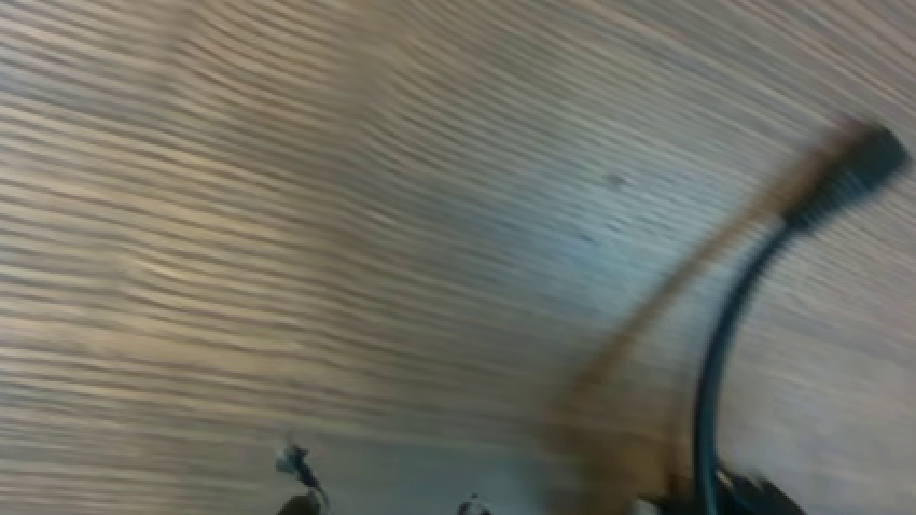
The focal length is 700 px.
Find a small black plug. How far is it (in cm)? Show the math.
Position in the image: (871, 162)
Edge pixels: (804, 230), (895, 138)
Size in the image = √((895 − 804)² + (230 − 138)²) = 129 px
Physical size ≈ 3.9 cm
Distance = focal length × physical size / size in the image = 700 × 3.9 / 129 = 21.2 cm
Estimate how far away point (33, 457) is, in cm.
13.6
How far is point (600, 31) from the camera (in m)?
0.16
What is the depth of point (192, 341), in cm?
14.2
